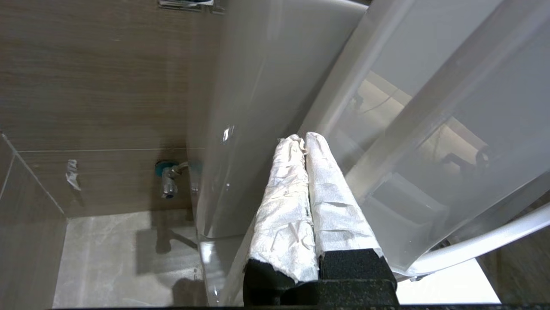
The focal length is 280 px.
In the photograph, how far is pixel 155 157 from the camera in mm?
590

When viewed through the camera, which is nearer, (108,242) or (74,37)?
(74,37)

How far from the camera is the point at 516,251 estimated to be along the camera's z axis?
102.8cm

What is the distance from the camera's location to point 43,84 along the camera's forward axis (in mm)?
397

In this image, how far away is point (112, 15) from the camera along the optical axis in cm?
34.5

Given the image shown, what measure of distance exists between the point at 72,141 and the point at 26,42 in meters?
0.196

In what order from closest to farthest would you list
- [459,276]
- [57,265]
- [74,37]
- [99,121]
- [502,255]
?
[74,37] → [459,276] → [99,121] → [57,265] → [502,255]

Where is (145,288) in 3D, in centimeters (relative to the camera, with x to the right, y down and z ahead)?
(-30.6, 30.9, 65.4)

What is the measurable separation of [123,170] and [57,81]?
24.4cm

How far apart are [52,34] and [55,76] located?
0.222 feet

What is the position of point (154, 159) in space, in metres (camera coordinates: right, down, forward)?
(-0.259, 0.005, 0.594)

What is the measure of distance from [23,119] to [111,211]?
35.0 cm

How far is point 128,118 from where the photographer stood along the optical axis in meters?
0.486

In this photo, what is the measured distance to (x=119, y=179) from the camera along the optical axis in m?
0.622

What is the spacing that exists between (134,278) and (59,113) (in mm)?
418

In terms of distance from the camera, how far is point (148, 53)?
15.65 inches

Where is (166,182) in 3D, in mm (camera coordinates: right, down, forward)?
(-232, 52, 590)

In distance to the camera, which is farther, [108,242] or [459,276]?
[108,242]

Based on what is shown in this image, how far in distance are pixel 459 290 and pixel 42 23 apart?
651 mm

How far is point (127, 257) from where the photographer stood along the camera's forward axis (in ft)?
2.248

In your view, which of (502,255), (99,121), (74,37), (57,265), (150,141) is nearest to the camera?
(74,37)

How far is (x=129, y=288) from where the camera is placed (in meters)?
0.646
